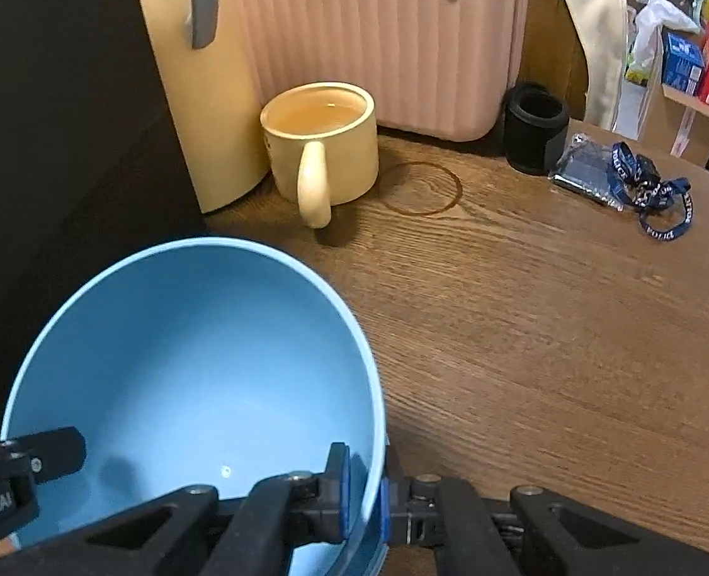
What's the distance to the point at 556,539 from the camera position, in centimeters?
6.3cm
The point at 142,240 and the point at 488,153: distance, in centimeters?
32.9cm
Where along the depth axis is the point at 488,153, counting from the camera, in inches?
17.5in
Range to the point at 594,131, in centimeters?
46.7cm
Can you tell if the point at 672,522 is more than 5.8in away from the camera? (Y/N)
Y
